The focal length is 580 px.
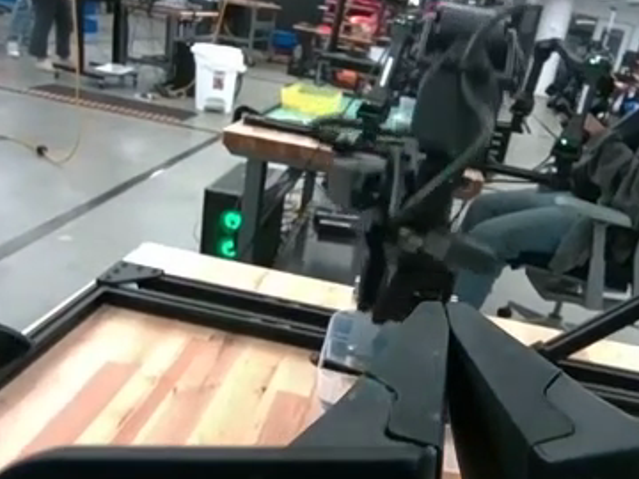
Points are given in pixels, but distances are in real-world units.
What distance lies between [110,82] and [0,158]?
221.6cm

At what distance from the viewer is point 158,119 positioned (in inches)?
208.02

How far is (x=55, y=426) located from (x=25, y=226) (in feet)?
9.04

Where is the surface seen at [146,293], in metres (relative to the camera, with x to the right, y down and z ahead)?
(-0.210, 0.067, 0.743)

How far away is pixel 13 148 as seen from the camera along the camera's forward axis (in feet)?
13.39

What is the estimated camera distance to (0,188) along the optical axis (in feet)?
11.24

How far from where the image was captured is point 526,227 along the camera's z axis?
5.490 ft

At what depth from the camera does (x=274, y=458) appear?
3.6 centimetres

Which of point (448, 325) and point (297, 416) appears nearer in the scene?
point (448, 325)

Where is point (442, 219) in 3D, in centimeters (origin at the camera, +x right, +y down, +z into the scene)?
(9.7, -1.6, 44.2)

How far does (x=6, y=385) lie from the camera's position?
23.03 inches

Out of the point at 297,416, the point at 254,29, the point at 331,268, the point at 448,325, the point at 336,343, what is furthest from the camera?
the point at 254,29

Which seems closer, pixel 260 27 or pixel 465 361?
pixel 465 361

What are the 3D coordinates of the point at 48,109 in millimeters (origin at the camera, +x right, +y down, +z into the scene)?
(-2236, -1093, 5088)

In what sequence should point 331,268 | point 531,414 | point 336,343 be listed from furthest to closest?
point 331,268 > point 336,343 > point 531,414

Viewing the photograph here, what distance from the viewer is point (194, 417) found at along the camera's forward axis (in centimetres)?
57.4

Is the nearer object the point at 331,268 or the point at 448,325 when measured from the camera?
the point at 448,325

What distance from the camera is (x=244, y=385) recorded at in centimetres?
62.7

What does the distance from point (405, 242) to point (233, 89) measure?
5.06 metres

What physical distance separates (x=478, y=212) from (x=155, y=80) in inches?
186.73

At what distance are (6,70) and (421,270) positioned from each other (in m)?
6.19

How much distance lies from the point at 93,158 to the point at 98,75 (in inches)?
78.19

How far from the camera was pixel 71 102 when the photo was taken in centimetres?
537.7
